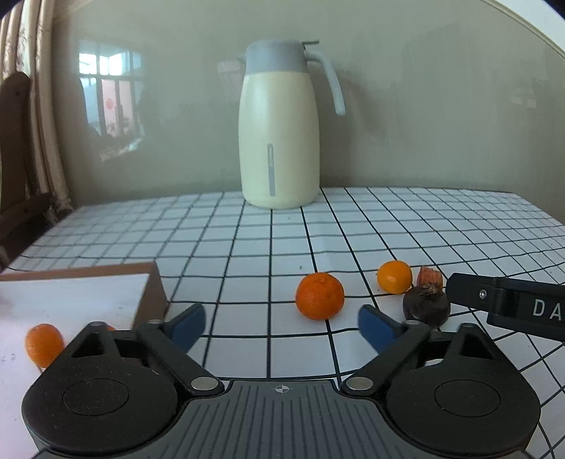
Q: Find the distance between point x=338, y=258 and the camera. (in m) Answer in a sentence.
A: The estimated depth of point x=338, y=258 from the camera is 0.287 metres.
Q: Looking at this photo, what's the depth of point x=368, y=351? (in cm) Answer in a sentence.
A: Point x=368, y=351 appears at a camera distance of 17.5 centimetres.
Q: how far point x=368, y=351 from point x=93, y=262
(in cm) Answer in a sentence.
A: Taking depth into account, point x=368, y=351 and point x=93, y=262 are 33.9 centimetres apart.
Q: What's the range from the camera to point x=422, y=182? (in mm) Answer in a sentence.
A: The distance from the camera to point x=422, y=182 is 526 millimetres.
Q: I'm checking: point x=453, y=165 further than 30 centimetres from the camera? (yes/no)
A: yes
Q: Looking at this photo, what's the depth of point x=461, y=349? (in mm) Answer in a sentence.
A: The z-distance from the camera to point x=461, y=349 is 70 millimetres.
